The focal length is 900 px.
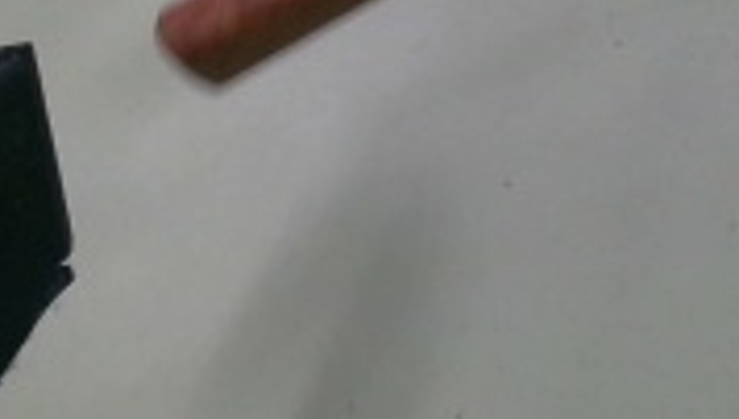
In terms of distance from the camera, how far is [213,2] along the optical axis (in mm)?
134

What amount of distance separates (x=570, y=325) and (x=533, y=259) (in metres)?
0.016

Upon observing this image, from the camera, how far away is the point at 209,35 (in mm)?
134

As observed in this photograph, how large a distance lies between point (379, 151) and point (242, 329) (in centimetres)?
5.0

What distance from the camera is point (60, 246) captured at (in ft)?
0.293

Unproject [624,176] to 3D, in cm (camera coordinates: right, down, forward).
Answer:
(5.9, -0.8, 20.5)

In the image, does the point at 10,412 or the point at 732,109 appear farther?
the point at 732,109

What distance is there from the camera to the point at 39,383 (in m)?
0.179

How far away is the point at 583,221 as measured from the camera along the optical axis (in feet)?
0.655

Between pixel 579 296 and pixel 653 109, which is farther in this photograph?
pixel 653 109

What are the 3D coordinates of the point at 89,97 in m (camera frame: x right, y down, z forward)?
(-0.062, -0.025, 0.206)

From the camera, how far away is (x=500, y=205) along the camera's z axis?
0.657 feet

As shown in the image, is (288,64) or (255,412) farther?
(288,64)

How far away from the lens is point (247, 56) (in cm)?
13.7

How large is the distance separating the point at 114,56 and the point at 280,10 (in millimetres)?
90

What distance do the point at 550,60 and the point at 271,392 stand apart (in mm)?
103

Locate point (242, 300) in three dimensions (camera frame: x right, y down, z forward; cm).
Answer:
(-2.5, 1.8, 18.8)

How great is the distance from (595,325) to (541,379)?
0.68 inches

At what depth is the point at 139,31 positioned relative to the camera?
21.4 centimetres

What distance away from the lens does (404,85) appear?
21.2cm

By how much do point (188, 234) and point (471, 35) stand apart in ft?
0.273
